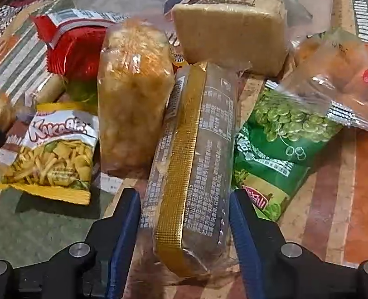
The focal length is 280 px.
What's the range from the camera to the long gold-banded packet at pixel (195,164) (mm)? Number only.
104
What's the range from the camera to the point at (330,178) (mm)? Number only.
129
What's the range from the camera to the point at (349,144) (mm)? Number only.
139
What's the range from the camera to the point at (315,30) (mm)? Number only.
177
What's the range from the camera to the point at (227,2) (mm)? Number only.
161
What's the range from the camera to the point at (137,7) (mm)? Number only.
232
